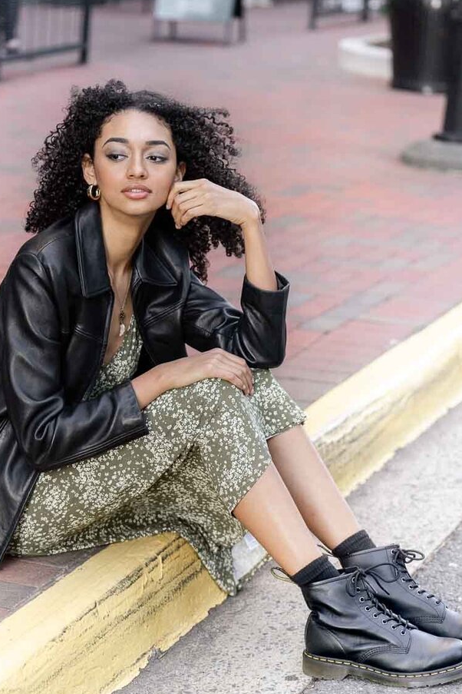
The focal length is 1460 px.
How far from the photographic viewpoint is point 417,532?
13.2 ft

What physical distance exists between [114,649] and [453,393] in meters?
2.31

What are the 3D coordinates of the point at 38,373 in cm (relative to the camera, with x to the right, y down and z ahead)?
(-41, 6, 312)

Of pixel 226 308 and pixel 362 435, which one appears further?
pixel 362 435

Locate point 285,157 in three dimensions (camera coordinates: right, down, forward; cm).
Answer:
(33, -112, 865)

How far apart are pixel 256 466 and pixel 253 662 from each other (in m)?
0.48

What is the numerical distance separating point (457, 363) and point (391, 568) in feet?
6.73

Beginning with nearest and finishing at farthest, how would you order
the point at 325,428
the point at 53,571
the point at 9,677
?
the point at 9,677 < the point at 53,571 < the point at 325,428

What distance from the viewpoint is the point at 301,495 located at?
334 centimetres

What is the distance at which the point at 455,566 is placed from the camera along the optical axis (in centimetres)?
381

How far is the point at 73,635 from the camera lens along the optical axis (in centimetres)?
299

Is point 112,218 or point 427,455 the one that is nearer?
point 112,218

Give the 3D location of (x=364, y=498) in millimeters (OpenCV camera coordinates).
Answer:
(395, 446, 4300)

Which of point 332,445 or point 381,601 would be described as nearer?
point 381,601

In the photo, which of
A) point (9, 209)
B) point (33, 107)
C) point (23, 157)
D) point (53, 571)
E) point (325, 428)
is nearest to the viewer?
point (53, 571)

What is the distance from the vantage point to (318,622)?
3.19m

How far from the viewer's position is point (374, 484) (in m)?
4.42

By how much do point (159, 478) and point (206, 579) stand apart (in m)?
0.40

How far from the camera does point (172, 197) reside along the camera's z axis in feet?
11.0

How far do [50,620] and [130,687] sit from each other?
31 centimetres

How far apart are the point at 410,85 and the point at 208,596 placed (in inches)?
348

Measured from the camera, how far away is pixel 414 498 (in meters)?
4.29

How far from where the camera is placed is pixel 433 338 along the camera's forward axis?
17.0 ft
